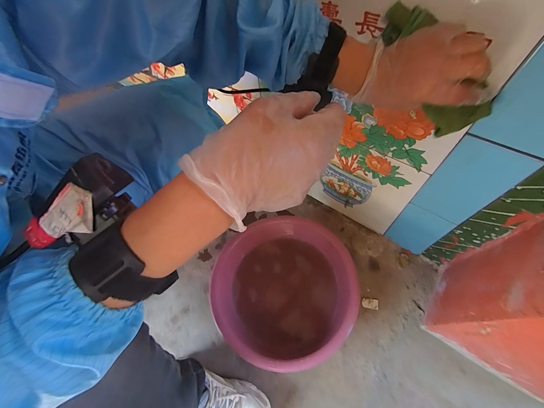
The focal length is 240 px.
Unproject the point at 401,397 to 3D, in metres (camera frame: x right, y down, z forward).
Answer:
(0.281, 0.421, 0.524)

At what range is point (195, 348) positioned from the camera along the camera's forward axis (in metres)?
0.575

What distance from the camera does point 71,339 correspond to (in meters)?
0.141

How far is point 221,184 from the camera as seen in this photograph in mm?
146

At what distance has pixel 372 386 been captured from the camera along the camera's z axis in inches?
21.21

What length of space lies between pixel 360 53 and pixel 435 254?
55.8 centimetres

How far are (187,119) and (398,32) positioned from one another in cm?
33.7

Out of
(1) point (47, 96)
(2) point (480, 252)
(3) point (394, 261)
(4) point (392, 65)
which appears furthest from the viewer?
(3) point (394, 261)

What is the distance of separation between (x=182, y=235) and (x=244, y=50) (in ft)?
0.714

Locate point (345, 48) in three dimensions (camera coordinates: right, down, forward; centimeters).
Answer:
(8.7, -18.3, 28.3)

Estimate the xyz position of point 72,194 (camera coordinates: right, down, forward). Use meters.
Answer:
(-0.126, -0.006, 0.152)

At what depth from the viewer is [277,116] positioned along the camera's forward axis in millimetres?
160

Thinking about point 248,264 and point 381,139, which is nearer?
point 381,139

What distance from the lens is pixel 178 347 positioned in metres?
0.579

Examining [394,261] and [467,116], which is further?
[394,261]

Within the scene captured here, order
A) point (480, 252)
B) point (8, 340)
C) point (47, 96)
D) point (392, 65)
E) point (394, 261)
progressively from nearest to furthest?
point (8, 340) < point (47, 96) < point (392, 65) < point (480, 252) < point (394, 261)

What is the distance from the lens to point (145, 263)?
148 millimetres

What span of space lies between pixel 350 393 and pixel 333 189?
488 millimetres

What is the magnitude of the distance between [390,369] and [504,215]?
406 millimetres

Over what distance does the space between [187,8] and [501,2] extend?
32.5 centimetres

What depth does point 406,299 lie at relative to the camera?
628 millimetres

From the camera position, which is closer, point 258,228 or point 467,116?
point 467,116

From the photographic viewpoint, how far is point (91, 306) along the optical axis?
0.142 m
